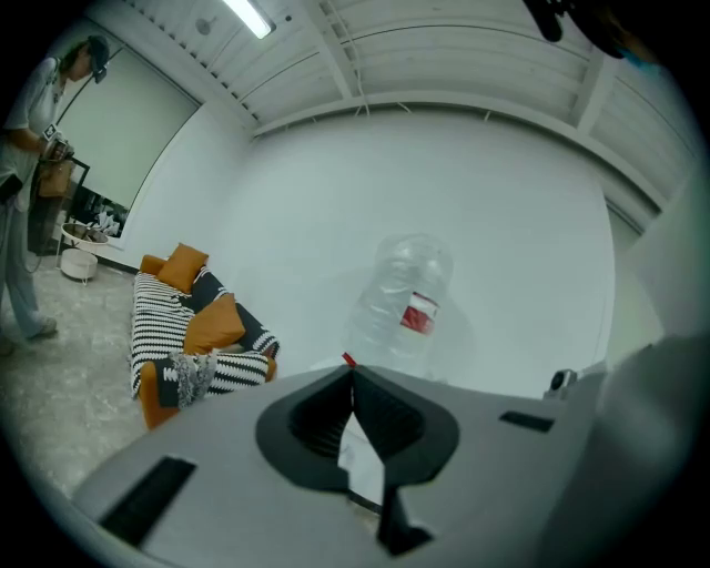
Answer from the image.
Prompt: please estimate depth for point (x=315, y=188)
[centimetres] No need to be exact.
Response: The camera is 112cm from point (x=315, y=188).

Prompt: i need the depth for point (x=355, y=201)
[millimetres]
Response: Maybe 957mm.

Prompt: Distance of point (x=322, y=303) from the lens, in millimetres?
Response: About 870mm from the camera.

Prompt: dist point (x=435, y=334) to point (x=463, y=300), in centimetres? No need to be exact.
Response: The distance is about 19cm.

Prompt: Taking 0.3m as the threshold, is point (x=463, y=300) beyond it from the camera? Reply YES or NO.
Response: YES

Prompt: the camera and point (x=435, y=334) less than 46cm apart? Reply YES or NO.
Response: NO

